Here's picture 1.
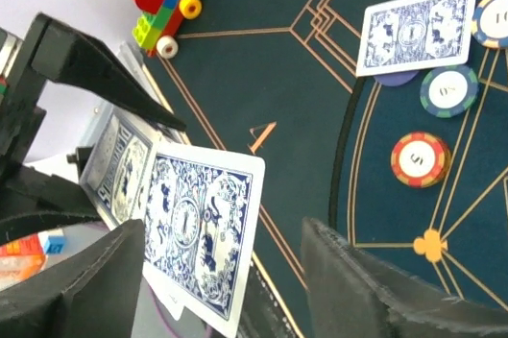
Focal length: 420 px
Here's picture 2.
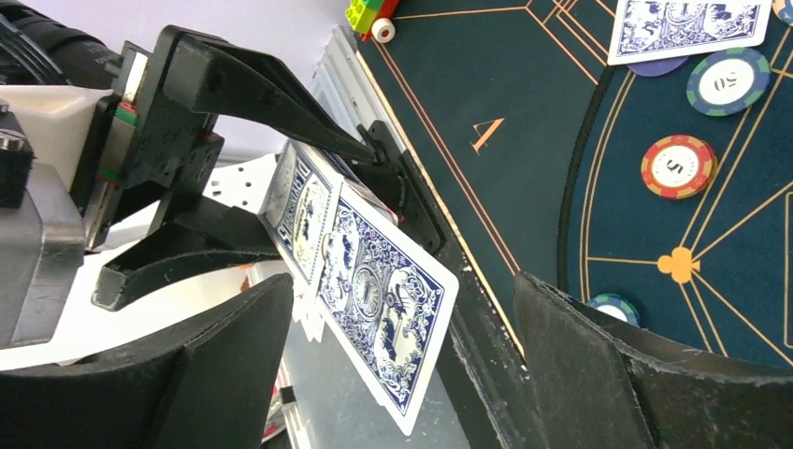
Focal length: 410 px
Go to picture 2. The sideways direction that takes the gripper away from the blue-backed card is left.
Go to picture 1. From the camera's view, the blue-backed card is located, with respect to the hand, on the left.
